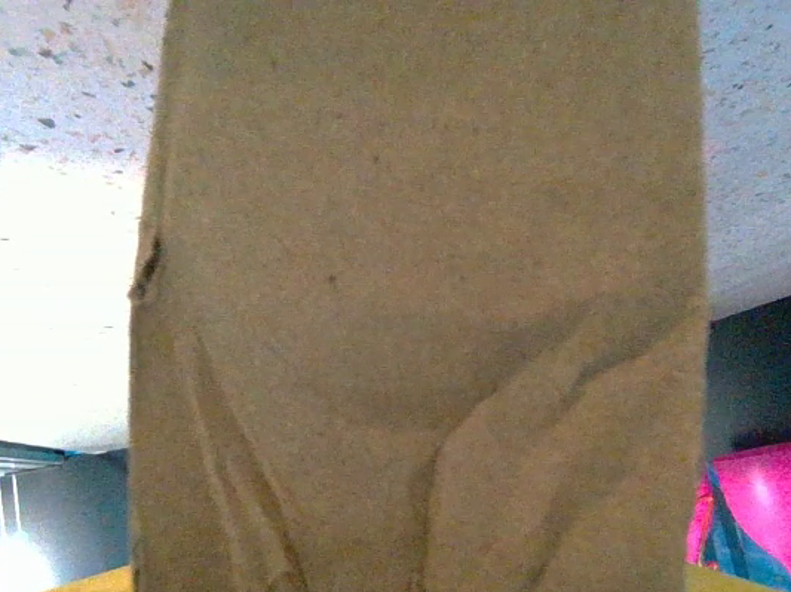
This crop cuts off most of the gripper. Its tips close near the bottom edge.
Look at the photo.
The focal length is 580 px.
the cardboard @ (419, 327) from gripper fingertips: 0.049 m
